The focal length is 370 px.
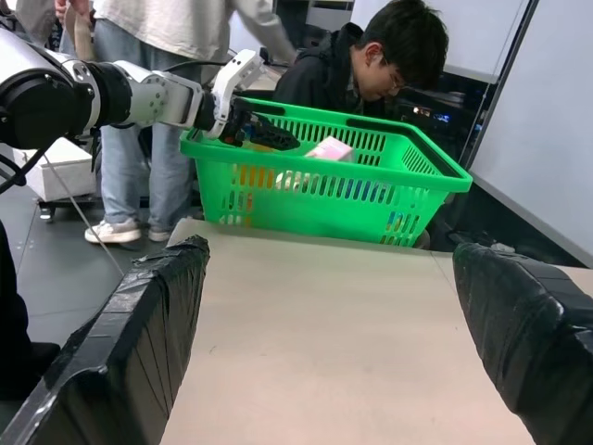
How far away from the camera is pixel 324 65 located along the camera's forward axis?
3.412 feet

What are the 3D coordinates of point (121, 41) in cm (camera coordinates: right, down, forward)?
(-55.9, -59.5, 117.2)

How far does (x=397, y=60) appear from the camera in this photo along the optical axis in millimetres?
988

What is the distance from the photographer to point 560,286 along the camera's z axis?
0.224 feet

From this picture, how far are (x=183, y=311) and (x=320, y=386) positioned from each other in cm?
28.1

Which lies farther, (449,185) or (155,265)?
(449,185)

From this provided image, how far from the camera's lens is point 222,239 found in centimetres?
51.8

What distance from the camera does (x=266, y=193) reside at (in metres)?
0.532

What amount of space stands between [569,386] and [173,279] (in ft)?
0.243

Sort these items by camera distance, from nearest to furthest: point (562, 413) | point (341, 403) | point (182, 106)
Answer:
point (562, 413) < point (341, 403) < point (182, 106)

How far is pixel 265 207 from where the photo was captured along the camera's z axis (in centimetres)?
54.4

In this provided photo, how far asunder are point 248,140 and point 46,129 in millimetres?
269

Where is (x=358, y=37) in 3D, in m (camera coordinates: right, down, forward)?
(0.188, -0.545, 1.059)

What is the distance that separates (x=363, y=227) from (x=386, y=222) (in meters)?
0.035

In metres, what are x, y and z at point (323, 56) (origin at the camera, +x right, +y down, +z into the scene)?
(0.086, -0.478, 1.035)

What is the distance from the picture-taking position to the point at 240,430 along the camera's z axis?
282mm

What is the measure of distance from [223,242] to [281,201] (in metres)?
0.102

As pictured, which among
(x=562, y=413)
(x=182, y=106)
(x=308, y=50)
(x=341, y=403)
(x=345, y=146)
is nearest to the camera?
(x=562, y=413)

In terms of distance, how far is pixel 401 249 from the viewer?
56.1 centimetres

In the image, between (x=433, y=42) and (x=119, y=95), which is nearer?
(x=119, y=95)

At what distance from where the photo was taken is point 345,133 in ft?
2.504

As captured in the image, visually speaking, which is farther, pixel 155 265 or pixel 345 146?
pixel 345 146
